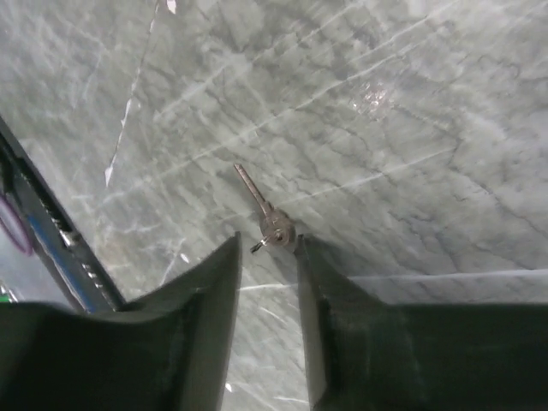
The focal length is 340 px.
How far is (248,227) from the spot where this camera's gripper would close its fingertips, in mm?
24

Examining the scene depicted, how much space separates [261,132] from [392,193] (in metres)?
0.060

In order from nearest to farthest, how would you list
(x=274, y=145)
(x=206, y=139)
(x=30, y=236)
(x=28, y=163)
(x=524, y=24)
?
(x=524, y=24) < (x=274, y=145) < (x=206, y=139) < (x=28, y=163) < (x=30, y=236)

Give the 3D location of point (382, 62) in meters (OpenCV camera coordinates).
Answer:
(0.032, -0.044, 0.104)

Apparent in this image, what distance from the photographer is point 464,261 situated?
0.110 metres

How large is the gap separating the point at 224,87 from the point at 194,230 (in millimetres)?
90

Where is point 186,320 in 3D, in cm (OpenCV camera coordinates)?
(-2.0, 2.5, 7.3)

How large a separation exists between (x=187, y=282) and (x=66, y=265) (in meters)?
0.362

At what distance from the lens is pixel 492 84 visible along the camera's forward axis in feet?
0.292

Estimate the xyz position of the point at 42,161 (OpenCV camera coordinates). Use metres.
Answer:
(-0.229, -0.041, 0.320)

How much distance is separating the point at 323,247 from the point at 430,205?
1.96 inches

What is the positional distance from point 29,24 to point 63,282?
29.4 cm

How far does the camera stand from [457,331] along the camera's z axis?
32 mm

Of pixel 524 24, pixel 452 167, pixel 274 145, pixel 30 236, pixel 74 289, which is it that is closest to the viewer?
pixel 524 24

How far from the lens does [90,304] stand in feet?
1.234

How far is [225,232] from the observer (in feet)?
0.600

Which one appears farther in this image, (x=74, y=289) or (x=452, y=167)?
(x=74, y=289)

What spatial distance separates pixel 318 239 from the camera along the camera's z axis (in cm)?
14.5

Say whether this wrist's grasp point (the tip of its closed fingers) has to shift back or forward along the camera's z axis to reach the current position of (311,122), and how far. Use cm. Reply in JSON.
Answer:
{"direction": "back", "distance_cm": 2.3}

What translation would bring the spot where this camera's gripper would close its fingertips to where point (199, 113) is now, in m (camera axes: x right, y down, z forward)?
(-0.034, -0.062, 0.013)

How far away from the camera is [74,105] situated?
0.239 meters

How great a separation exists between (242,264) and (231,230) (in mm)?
20

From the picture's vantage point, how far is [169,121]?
0.178m

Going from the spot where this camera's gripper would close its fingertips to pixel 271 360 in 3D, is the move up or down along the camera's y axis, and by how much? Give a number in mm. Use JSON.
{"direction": "down", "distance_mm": 76}

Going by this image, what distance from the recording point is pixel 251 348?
20.9cm

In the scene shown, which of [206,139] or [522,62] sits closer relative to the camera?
[522,62]

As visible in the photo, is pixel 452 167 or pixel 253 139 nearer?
pixel 452 167
